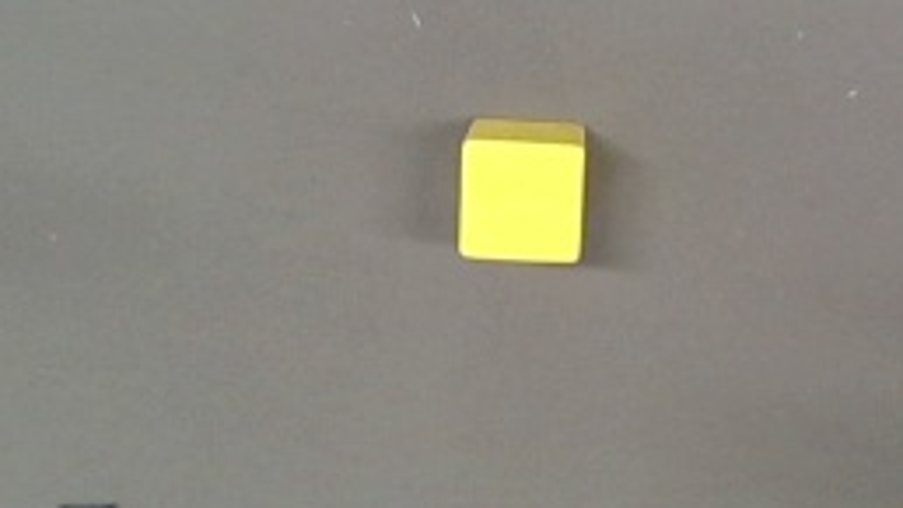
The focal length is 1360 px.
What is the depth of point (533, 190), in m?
0.556
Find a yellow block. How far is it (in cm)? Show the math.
Location: (519, 166)
Edge pixels: (519, 262), (525, 122)
Size in the image = √((525 - 519)² + (262 - 122)²) = 140 px
Actual size ≈ 5.8 cm
Distance from the camera = focal length × actual size / size in the image = 1360 × 5.8 / 140 = 56.3 cm
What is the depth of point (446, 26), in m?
0.593
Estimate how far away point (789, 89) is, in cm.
59.4
